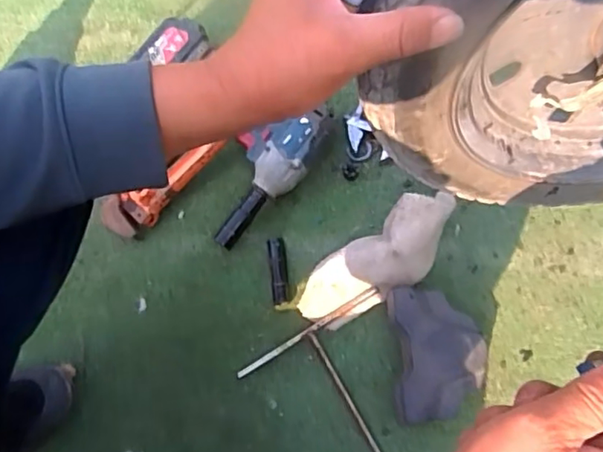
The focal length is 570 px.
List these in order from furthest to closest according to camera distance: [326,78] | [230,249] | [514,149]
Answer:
[230,249], [514,149], [326,78]

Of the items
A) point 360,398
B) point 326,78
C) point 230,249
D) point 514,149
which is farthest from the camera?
point 230,249

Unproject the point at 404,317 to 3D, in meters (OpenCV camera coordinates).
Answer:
(0.108, 0.096, 0.600)

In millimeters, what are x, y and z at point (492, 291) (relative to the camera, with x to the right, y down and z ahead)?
(219, 75, 651)

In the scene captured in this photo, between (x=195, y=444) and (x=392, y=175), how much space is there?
390 millimetres

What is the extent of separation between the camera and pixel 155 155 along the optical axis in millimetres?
341

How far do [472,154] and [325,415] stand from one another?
1.077 feet

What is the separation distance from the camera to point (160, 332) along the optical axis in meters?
0.676

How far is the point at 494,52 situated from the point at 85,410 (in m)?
0.574

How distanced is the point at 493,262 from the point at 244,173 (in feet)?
1.049

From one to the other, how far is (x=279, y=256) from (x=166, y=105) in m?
0.355

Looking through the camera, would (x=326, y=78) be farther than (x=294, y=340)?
No

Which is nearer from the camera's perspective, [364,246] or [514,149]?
[514,149]

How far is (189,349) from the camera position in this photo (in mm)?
663

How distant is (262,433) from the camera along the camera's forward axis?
2.022ft

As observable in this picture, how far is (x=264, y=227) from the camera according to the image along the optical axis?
698mm

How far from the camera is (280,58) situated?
31.1 centimetres

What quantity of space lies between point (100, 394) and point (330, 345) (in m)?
0.275

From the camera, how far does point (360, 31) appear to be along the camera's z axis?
0.297m

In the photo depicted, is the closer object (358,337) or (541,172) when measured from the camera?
(541,172)

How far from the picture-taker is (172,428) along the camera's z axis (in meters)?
0.631

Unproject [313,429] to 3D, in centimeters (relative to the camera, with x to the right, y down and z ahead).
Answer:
(1.3, 21.9, 61.6)

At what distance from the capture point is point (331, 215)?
0.699 meters
